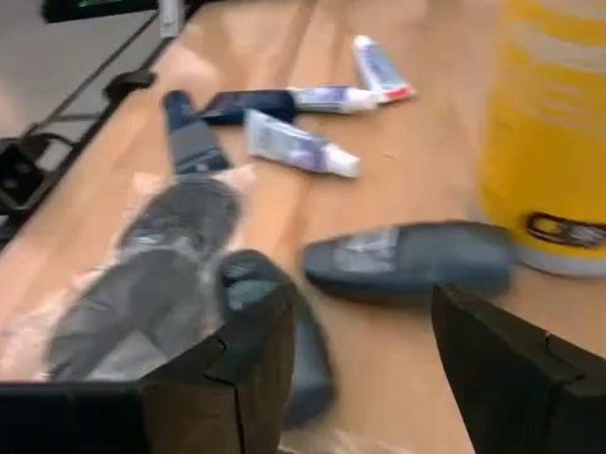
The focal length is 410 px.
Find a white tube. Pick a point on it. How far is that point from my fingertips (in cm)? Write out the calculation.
Where the fingertips would meet: pixel (363, 298), depth ≈ 10.9 cm
White tube: pixel (284, 144), depth ≈ 32.0 cm
Ahead = object depth − fingertip depth = 32.0 − 10.9 = 21.1 cm
Right of the fingertips ≈ -4.1 cm
Down from the fingertips ≈ -8.5 cm
Straight-line distance = √(ahead² + right² + down²) = √(21.1² + (-4.1)² + (-8.5)²) = 23.1 cm
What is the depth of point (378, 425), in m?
0.19
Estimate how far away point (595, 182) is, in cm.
17.3
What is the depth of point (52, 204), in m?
0.34
